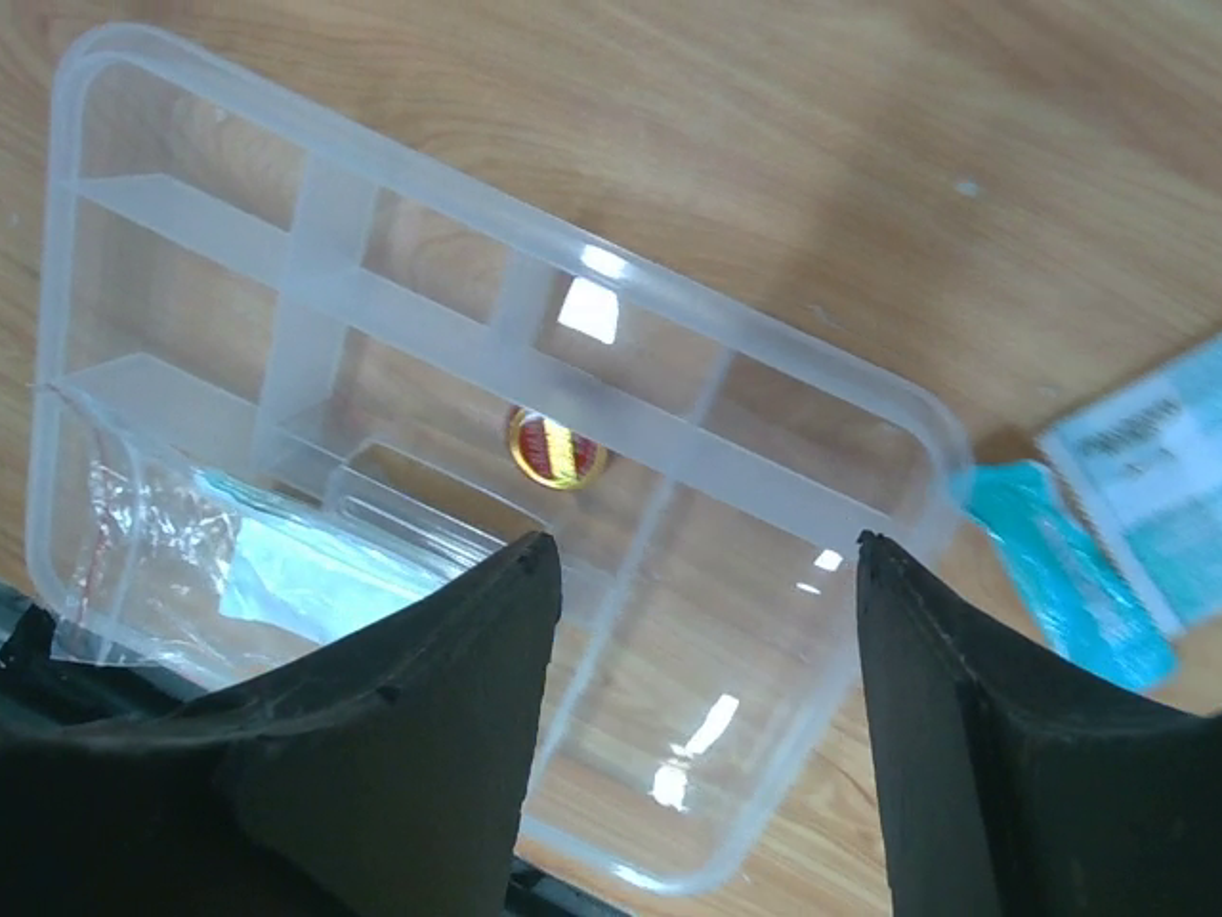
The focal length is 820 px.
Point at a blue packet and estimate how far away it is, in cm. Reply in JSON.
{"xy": [1091, 612], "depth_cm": 19.2}
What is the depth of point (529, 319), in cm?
19.0
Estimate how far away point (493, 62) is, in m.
0.17
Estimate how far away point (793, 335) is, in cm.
17.1
